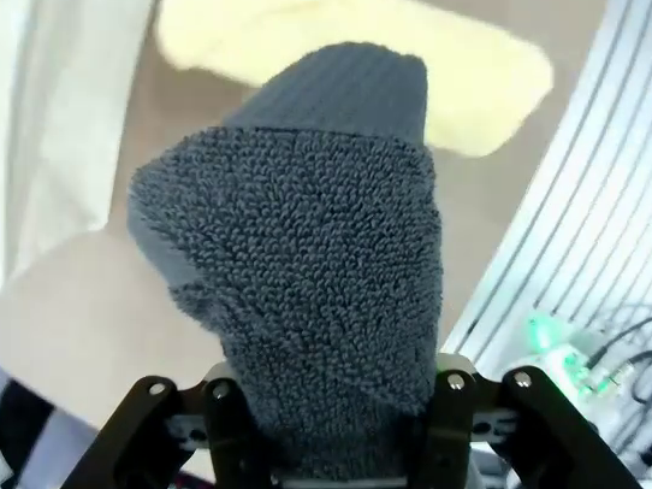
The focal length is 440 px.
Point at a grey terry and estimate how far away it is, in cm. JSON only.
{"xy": [315, 264], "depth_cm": 8.7}
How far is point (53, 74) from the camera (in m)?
0.215
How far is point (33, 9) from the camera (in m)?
0.170
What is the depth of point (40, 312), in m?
0.392
